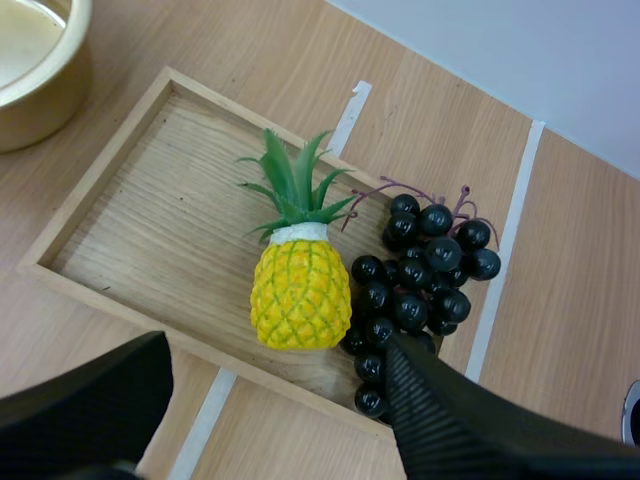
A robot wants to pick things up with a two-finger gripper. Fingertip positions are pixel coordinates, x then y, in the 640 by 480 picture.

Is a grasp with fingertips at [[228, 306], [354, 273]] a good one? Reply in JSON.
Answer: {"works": true}

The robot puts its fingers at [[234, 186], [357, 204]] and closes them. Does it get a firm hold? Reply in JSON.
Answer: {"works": true}

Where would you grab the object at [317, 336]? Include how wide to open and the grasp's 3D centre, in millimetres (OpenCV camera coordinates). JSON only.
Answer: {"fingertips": [[237, 239], [350, 246]], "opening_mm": 72, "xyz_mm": [-17, 0, 244]}

